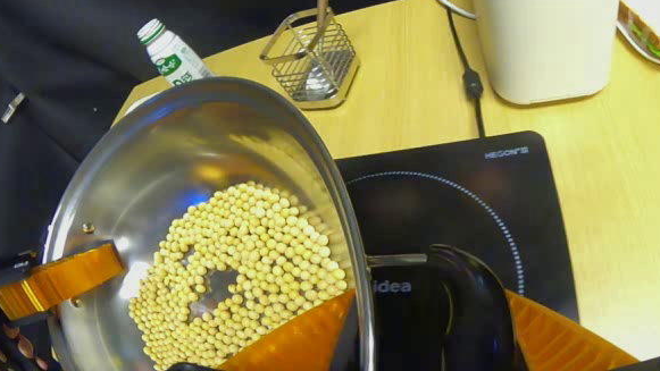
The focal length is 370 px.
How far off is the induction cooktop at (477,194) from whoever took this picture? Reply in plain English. I'd say 9.9in.
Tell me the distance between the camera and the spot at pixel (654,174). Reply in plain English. 8.6in or so.
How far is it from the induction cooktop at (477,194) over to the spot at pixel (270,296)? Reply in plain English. Looks like 6.5in.
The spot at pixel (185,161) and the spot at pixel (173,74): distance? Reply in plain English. They're about 11.6in apart.
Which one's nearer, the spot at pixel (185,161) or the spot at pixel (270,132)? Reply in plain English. I'd say the spot at pixel (270,132).
